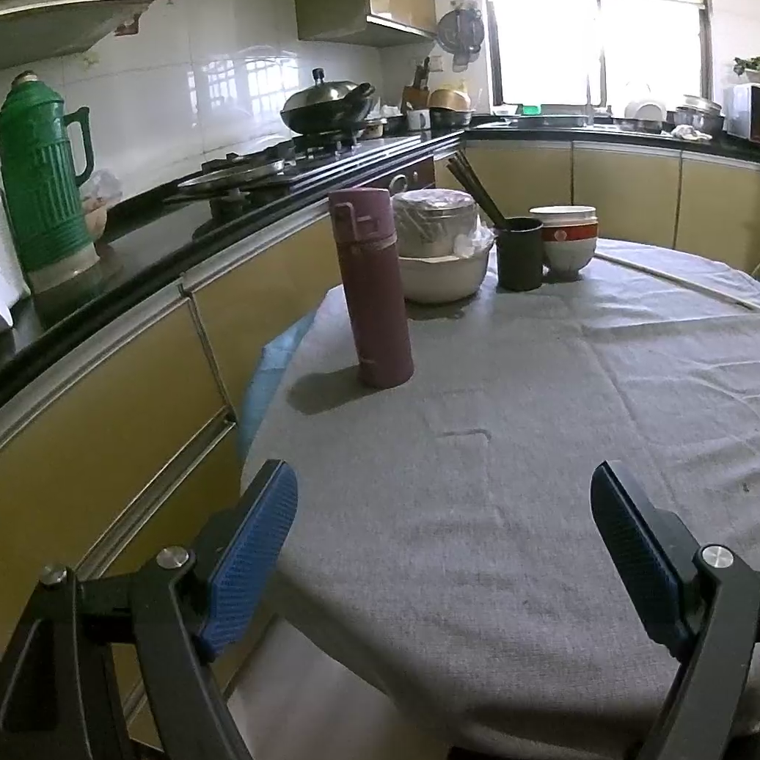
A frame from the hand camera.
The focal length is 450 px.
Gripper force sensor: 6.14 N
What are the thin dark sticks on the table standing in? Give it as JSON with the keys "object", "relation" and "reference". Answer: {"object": "thin dark sticks", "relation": "in", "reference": "dark cylindrical holder"}
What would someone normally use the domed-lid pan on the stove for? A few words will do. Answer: Cooking or frying food
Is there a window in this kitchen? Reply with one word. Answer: Yes
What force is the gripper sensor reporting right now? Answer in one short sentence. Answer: The gripper force sensor reads 6.14 N.
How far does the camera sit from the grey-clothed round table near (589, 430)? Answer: 42.5 cm
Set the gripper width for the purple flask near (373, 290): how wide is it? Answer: 6.1 cm
